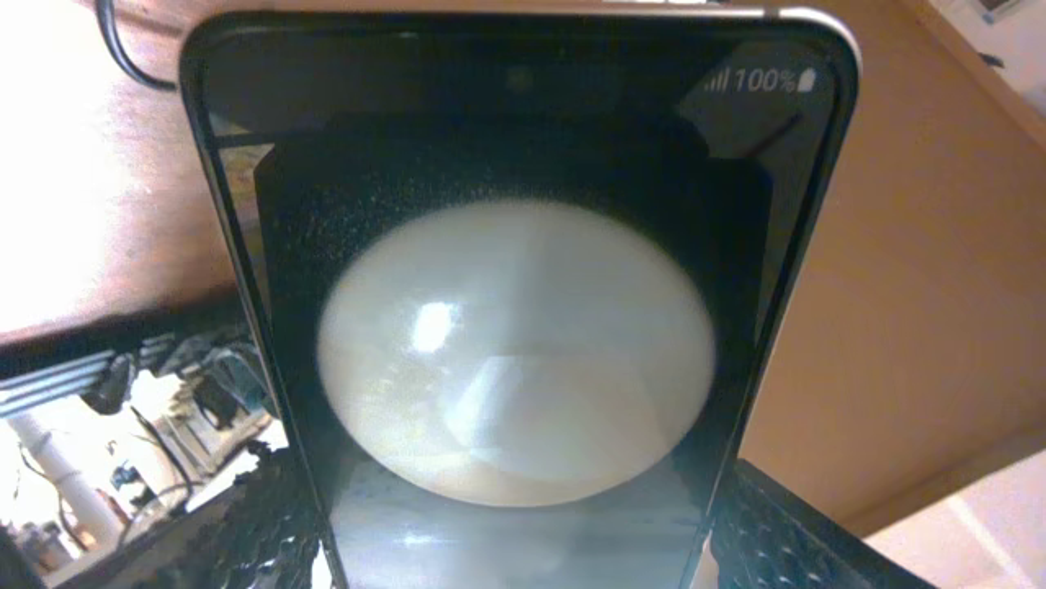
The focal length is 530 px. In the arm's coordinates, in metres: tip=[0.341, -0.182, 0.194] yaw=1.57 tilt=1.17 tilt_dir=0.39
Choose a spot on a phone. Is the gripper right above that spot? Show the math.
Phone: pixel (520, 180)
Where the gripper would land: (518, 483)
Offset right in the image ~ 0.030 m
Offset up in the image ~ 0.036 m
Image right, in the arm's axes = (cos(yaw), sin(yaw)) = (cos(1.57), sin(1.57)) = (0.001, 1.000)
Image up, in the arm's axes = (-sin(yaw), cos(yaw)) = (-1.000, 0.001)
Move = offset right * image right + offset up * image up = 0.030 * (0.001, 1.000) + 0.036 * (-1.000, 0.001) = (-0.036, 0.030) m
Goal = tip + move = (0.341, -0.182) + (-0.036, 0.030) = (0.305, -0.152) m
Length of the move = sqrt((-0.036)**2 + 0.030**2) = 0.047 m
Lined up (within 0.02 m)? 0.047 >= 0.02, so no
